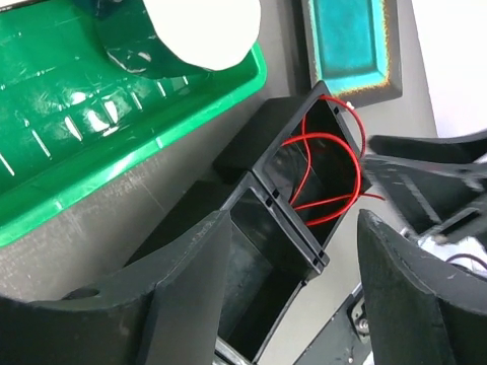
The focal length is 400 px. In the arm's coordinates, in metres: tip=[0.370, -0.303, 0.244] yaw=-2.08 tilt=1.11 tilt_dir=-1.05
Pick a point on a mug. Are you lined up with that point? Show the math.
Mug: at (179, 16)
Spot straight below the gripper: (90, 195)
Error right in the picture ~ 0.008 m
Error up in the picture ~ 0.107 m
Picture right, in the arm's axes = (cos(yaw), sin(yaw)) = (cos(-2.08), sin(-2.08)) = (-0.487, -0.873)
Picture up, in the arm's axes = (-sin(yaw), cos(yaw)) = (0.873, -0.487)
Move = error right * picture right + error up * picture up = 0.008 * (-0.487, -0.873) + 0.107 * (0.873, -0.487) = (0.090, -0.059) m
Target = tip + move = (0.370, -0.303) + (0.090, -0.059) = (0.460, -0.362) m
Length of the move = sqrt(0.090**2 + (-0.059)**2) = 0.108 m
Lined up (within 0.02 m)? 0.108 >= 0.02, so no
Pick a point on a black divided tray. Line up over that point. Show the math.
Black divided tray: at (256, 150)
Spot straight below the gripper: (90, 195)
Error right in the picture ~ 0.116 m
Error up in the picture ~ 0.036 m
Picture right, in the arm's axes = (cos(yaw), sin(yaw)) = (cos(-2.08), sin(-2.08)) = (-0.487, -0.873)
Picture up, in the arm's axes = (-sin(yaw), cos(yaw)) = (0.873, -0.487)
Move = error right * picture right + error up * picture up = 0.116 * (-0.487, -0.873) + 0.036 * (0.873, -0.487) = (-0.025, -0.119) m
Target = tip + move = (0.370, -0.303) + (-0.025, -0.119) = (0.345, -0.422) m
Length of the move = sqrt((-0.025)**2 + (-0.119)**2) = 0.122 m
Lined up to begin with (within 0.02 m)? 0.122 >= 0.02, so no
